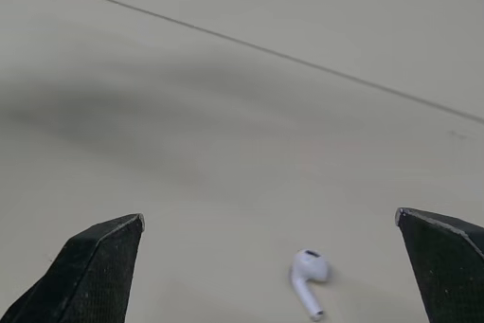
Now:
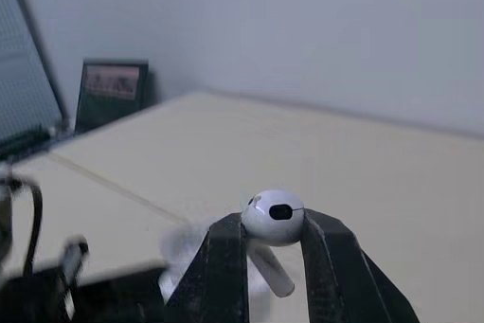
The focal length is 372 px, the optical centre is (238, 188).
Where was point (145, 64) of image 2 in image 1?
out of view
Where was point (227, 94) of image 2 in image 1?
out of view
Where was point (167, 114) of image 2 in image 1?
out of view
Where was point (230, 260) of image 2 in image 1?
on the gripper
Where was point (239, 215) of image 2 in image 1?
on the gripper
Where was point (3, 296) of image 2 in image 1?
out of view
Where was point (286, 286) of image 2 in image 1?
on the gripper
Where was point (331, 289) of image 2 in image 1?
on the gripper
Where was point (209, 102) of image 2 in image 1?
out of view
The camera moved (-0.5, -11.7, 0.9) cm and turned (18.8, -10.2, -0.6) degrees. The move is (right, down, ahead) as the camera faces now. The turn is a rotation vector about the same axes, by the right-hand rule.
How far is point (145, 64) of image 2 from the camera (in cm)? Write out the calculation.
Same point in image 1: out of view, so can't triangulate
Depth by eye ~ 96.5 cm
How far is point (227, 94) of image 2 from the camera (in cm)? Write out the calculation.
Same point in image 1: out of view, so can't triangulate
Depth by eye ~ 85.8 cm
